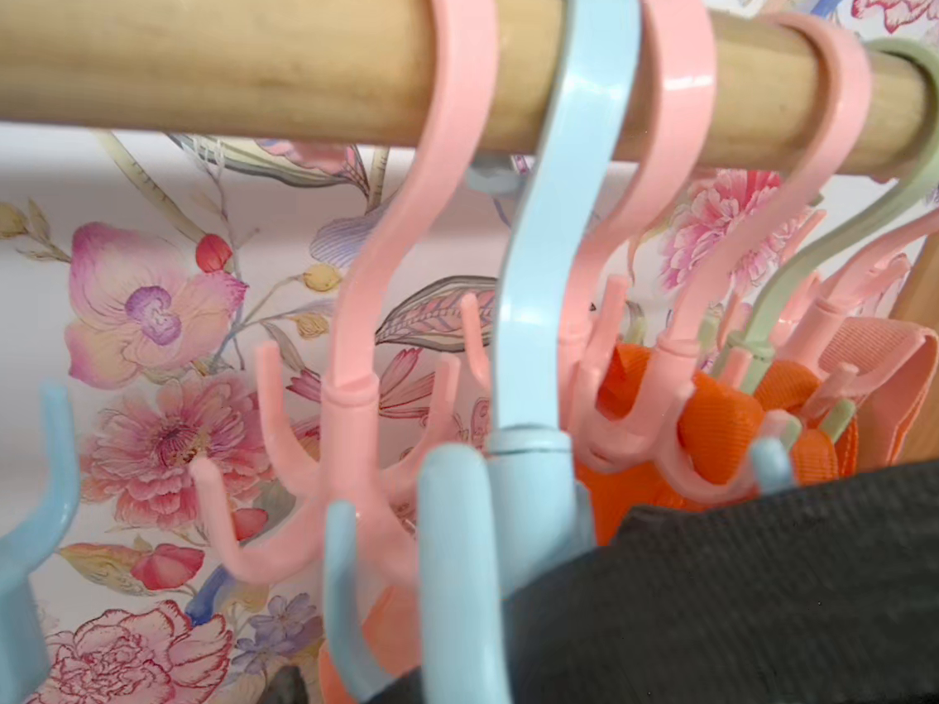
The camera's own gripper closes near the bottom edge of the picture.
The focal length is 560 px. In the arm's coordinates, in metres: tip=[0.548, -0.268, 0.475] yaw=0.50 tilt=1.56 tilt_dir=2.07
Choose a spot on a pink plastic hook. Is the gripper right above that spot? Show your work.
Pink plastic hook: at (465, 74)
Where the gripper would land: (428, 696)
Gap right in the image: about -0.007 m, ignoring height (the point only appears right of the landing spot because of the viewpoint)
Gap up in the image: about 0.020 m
Image right, in the arm's axes = (cos(yaw), sin(yaw)) = (cos(0.50), sin(0.50)) = (0.878, 0.479)
Image up, in the arm's axes = (-sin(yaw), cos(yaw)) = (-0.479, 0.878)
Move = gap right * image right + gap up * image up = -0.007 * (0.878, 0.479) + 0.020 * (-0.479, 0.878) = (-0.016, 0.014) m
Goal = tip + move = (0.548, -0.268) + (-0.016, 0.014) = (0.532, -0.254) m
Distance to move = sqrt((-0.016)^2 + 0.014^2) = 0.021 m
Lined up (within 0.02 m)? 0.021 >= 0.02, so no
